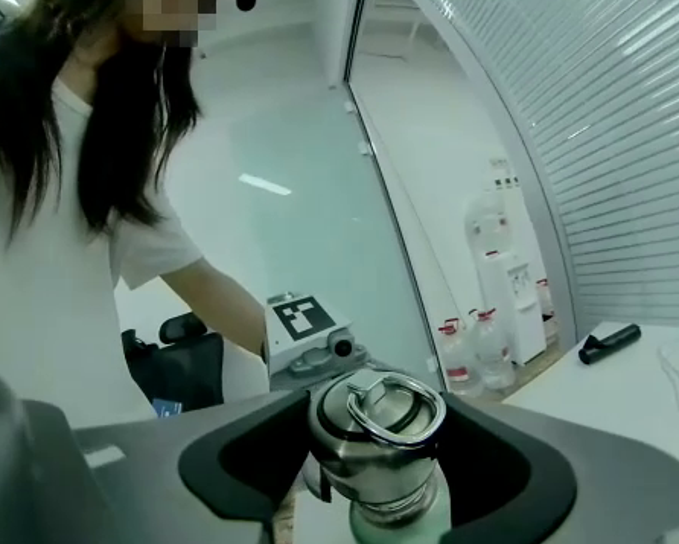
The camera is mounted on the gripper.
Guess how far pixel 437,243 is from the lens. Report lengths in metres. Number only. 1.59
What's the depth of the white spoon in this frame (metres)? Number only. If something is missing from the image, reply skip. skip
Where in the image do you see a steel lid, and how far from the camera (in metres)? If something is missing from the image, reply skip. 378,439, 0.08 m
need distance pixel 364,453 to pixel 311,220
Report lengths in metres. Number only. 1.37
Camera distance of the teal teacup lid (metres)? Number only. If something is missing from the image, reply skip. skip
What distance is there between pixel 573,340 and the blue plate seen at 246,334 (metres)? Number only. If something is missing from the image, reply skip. skip
